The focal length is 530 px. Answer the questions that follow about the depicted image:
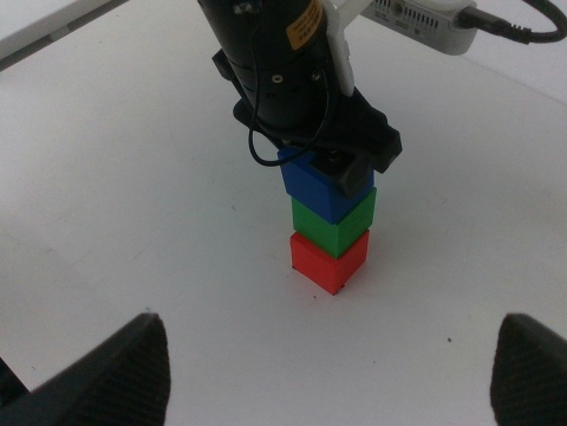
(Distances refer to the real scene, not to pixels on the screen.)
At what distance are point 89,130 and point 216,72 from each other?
169 mm

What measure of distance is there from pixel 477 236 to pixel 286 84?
31.4cm

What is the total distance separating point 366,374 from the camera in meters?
0.431

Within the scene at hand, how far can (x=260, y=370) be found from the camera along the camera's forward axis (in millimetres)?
436

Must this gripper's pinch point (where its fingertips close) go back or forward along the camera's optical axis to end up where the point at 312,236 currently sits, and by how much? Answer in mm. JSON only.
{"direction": "forward", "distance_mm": 319}

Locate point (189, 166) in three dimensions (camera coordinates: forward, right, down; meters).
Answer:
(0.577, -0.101, -0.050)

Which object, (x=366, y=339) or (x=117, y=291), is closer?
(x=366, y=339)

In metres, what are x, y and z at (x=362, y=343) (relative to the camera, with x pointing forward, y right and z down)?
(0.448, 0.066, 0.110)

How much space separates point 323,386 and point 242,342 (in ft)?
0.250

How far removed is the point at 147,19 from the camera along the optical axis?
2.441ft

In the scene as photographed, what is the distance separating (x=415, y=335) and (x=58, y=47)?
582 millimetres

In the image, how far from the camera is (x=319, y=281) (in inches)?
18.66

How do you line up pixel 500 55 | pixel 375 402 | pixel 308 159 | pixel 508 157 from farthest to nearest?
pixel 500 55, pixel 508 157, pixel 375 402, pixel 308 159

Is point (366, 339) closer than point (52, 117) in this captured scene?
Yes

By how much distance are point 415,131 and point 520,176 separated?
0.121 m

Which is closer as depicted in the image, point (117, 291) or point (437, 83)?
point (117, 291)

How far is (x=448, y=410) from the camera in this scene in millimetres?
413

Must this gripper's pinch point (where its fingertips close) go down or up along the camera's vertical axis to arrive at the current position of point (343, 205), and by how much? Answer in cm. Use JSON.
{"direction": "up", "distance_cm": 3.8}

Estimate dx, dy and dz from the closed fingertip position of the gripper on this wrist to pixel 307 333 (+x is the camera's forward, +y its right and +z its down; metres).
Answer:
(0.336, 0.011, 0.070)

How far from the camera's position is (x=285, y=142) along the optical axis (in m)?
0.346

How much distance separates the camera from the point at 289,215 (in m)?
0.531

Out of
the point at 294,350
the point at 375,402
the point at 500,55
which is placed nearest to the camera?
the point at 375,402

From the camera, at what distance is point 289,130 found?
0.314m

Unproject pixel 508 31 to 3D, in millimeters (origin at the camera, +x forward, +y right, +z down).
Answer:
(284, 120, -97)

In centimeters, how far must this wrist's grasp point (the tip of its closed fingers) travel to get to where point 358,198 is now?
28.4

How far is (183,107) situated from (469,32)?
1.327 ft

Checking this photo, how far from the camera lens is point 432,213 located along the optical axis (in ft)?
1.734
